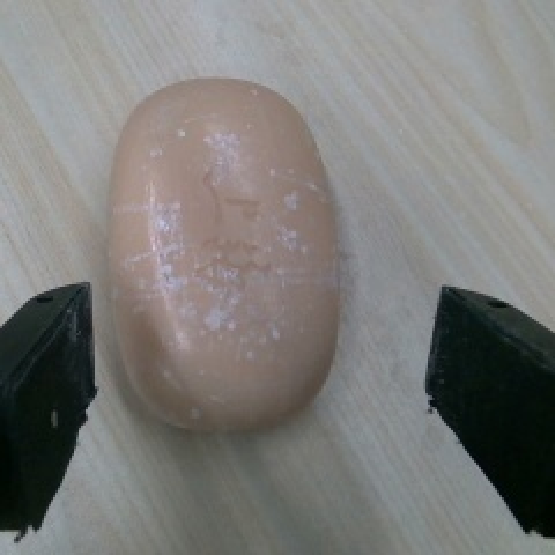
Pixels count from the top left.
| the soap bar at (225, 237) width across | 55 mm |
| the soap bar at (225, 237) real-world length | 88 mm |
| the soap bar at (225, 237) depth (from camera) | 118 mm |
